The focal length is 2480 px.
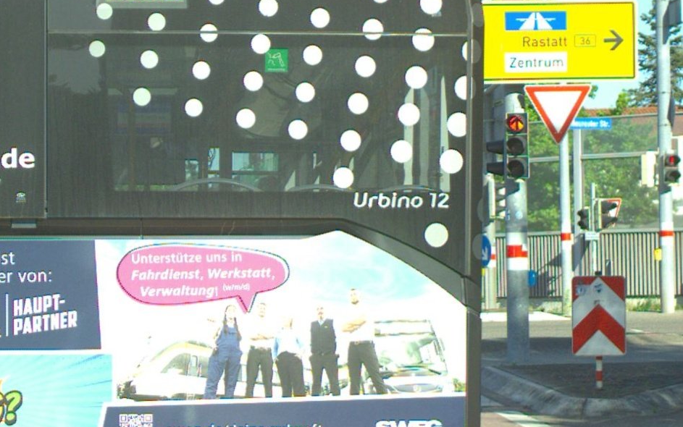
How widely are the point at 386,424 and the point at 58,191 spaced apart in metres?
1.47

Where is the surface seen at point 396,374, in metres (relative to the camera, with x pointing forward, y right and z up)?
(9.11, 0.20, -0.59)

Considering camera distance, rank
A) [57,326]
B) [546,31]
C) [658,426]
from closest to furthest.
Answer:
[57,326] → [658,426] → [546,31]

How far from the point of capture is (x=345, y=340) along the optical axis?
29.9 ft

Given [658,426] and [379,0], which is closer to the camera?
[379,0]

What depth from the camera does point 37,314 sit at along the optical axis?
355 inches

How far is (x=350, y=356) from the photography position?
904 centimetres

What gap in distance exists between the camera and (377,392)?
9122 mm

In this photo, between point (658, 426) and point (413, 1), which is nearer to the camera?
point (413, 1)

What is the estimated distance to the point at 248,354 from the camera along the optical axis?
29.6ft

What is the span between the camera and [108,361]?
8994mm

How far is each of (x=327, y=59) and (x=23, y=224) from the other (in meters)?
1.26

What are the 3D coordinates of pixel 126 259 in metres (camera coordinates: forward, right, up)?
(9.02, -0.78, -0.17)

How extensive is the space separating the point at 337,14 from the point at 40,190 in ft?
4.11

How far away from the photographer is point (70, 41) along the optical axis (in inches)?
354

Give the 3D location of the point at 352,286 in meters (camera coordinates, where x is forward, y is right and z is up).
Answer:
(9.06, 0.04, -0.27)

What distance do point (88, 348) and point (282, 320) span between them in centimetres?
72

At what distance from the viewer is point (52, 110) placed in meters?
9.01

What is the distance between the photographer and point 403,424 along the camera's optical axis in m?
9.10

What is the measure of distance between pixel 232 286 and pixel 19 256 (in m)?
0.78

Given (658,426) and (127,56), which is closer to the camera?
(127,56)

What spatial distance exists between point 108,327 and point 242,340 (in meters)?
0.49

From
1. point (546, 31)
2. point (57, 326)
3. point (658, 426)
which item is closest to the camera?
point (57, 326)
